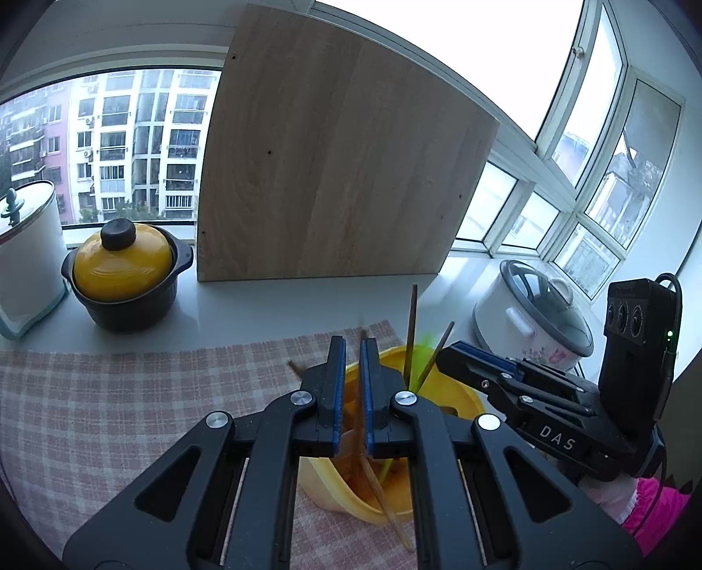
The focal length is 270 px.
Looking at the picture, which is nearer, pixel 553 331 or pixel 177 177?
pixel 553 331

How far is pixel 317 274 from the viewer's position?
490 mm

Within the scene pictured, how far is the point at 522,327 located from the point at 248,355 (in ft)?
1.344

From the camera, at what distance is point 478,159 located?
1.692ft

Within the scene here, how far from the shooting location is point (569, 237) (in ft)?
4.086

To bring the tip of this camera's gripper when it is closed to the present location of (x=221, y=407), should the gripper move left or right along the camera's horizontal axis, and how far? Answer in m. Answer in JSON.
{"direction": "left", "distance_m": 0.144}

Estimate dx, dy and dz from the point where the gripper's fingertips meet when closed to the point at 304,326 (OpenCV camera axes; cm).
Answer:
(-7.0, 3.8, 26.1)

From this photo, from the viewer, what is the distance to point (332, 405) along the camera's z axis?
0.075 metres

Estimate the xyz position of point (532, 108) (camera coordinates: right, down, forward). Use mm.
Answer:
(611, -568, 624)

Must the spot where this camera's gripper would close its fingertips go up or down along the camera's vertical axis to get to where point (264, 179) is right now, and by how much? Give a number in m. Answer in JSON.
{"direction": "up", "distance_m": 0.171}

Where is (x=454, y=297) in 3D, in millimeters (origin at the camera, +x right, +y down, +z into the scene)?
(246, 49, 612)

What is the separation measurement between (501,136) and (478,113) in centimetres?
15.5

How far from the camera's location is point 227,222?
354 millimetres

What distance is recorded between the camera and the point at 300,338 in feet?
1.211

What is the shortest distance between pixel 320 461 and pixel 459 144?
553mm

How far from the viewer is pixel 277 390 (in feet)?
0.965

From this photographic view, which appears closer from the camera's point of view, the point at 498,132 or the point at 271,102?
the point at 271,102

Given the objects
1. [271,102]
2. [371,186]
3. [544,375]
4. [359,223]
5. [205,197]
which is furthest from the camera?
[359,223]

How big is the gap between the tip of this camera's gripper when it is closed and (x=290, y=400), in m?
0.057

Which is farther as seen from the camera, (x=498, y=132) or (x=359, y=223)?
(x=498, y=132)

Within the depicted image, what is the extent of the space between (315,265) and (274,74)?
320mm

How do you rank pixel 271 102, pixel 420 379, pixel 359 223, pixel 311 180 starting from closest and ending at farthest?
pixel 420 379 → pixel 271 102 → pixel 311 180 → pixel 359 223

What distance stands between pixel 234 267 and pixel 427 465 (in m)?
0.408

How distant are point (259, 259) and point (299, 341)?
14.8cm

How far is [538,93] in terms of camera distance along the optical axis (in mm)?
585

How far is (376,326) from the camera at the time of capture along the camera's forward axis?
0.438 meters

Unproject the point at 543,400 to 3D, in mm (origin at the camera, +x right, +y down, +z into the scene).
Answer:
(107, 68, 111)
